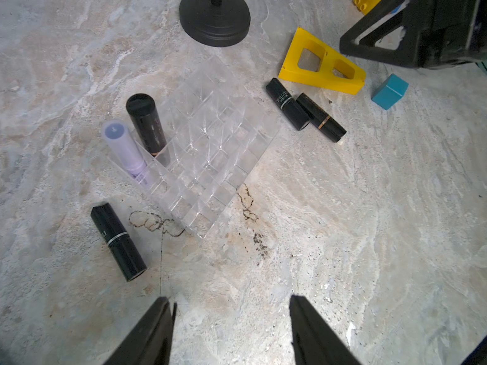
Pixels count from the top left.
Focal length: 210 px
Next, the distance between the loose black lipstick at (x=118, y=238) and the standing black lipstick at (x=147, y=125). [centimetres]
Best guess: 10.8 centimetres.
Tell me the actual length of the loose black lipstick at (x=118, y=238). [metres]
0.076 metres, roughly.
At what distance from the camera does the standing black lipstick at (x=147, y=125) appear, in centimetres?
I'd estimate 16.0 centimetres.
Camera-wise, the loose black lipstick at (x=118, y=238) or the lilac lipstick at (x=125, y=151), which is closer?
The lilac lipstick is nearer the lens.
